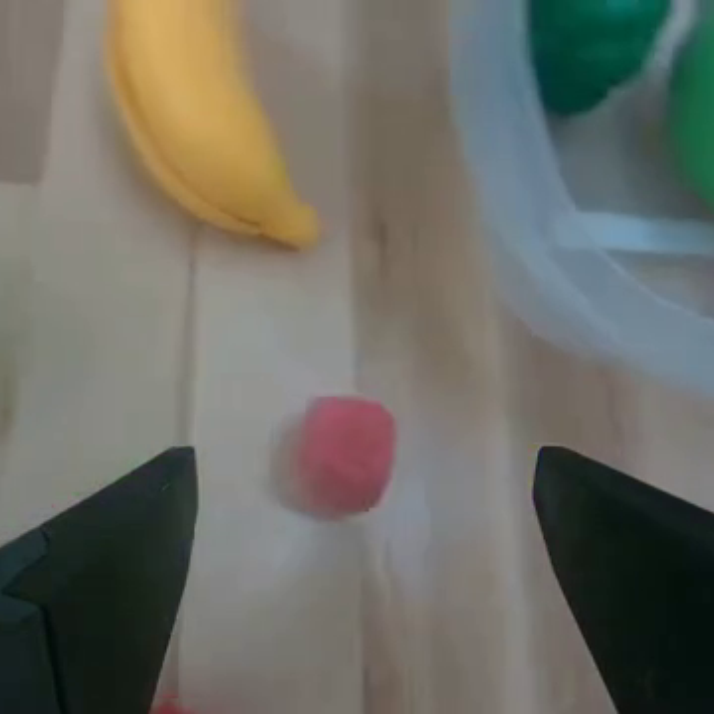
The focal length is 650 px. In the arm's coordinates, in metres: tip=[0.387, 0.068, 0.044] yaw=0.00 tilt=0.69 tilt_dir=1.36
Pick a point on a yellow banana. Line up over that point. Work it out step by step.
Yellow banana: pixel (193, 116)
Spot straight below the gripper: (323, 499)
Gap right in the picture ≈ -0.035 m
Gap up in the picture ≈ 0.091 m
Picture right, in the arm's axes = (cos(yaw), sin(yaw)) = (cos(0.00), sin(0.00)) = (1.000, 0.000)
Picture up, in the arm's axes = (-sin(yaw), cos(yaw)) = (0.000, 1.000)
Move = gap right × picture right + gap up × picture up = -0.035 × (1.000, 0.000) + 0.091 × (0.000, 1.000) = (-0.035, 0.091) m
Target = tip + move = (0.387, 0.068) + (-0.035, 0.091) = (0.352, 0.159) m
Distance to move = √((-0.035)² + 0.091²) = 0.097 m
Already lined up (within 0.02 m)? 0.097 ≥ 0.02, so no
